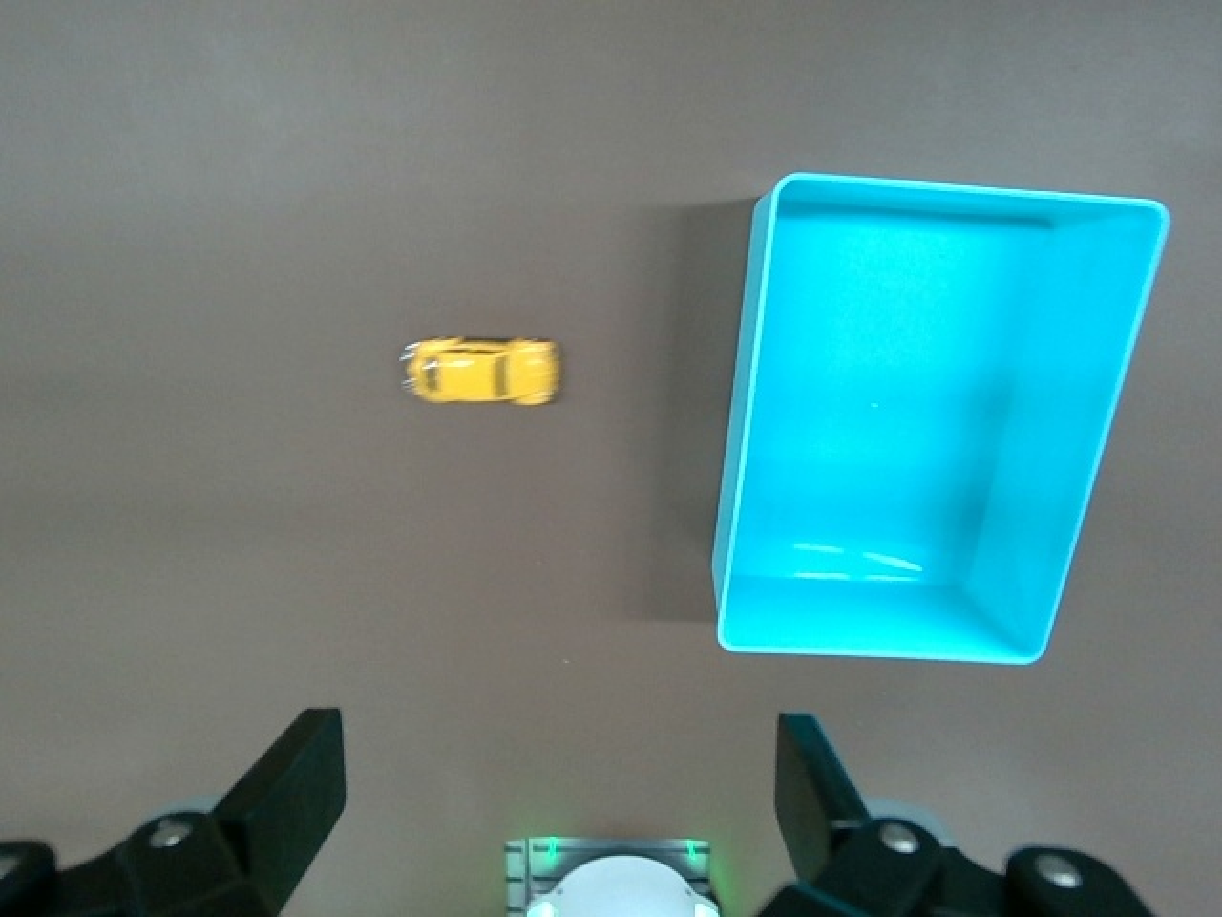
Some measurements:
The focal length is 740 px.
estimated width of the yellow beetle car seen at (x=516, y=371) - 4.5cm
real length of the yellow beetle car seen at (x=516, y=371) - 11.9cm
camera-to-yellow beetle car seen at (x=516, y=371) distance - 54.0cm
